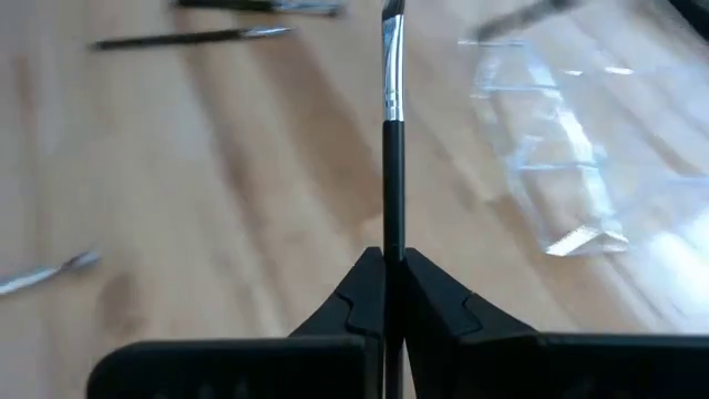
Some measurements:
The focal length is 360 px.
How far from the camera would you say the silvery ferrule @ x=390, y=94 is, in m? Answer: Approx. 0.097 metres.
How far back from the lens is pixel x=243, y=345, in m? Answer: Approx. 0.035 metres.
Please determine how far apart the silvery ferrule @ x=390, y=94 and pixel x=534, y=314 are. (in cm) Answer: Approx. 14.6 centimetres.
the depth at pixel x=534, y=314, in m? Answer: Approx. 0.182 metres.
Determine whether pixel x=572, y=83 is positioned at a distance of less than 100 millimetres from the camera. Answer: No.
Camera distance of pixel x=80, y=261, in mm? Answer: Approx. 174 millimetres.
